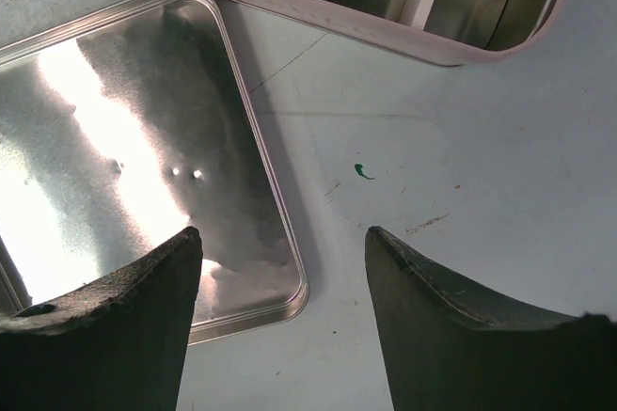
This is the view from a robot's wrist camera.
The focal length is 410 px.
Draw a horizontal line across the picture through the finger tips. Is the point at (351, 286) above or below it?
below

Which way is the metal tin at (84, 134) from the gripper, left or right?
left

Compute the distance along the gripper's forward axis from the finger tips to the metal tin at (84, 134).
approximately 8.3 cm

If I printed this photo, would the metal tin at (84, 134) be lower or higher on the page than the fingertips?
higher

